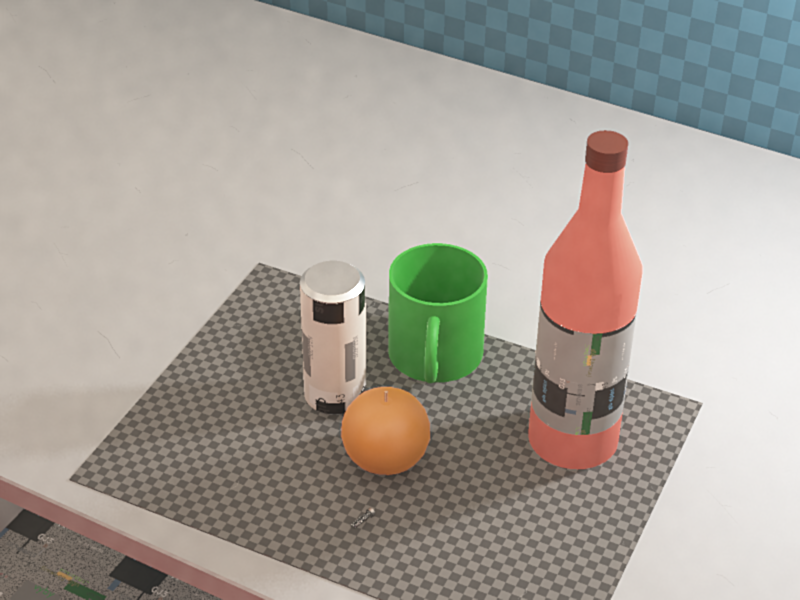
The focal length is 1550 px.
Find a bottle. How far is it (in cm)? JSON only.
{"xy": [587, 319], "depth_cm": 118.2}
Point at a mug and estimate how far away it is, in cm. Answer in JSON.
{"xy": [437, 328], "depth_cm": 130.5}
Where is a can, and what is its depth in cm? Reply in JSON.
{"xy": [333, 335], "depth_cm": 126.9}
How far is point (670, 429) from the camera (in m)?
1.32
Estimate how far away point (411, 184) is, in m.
1.59
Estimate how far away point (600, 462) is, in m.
1.29
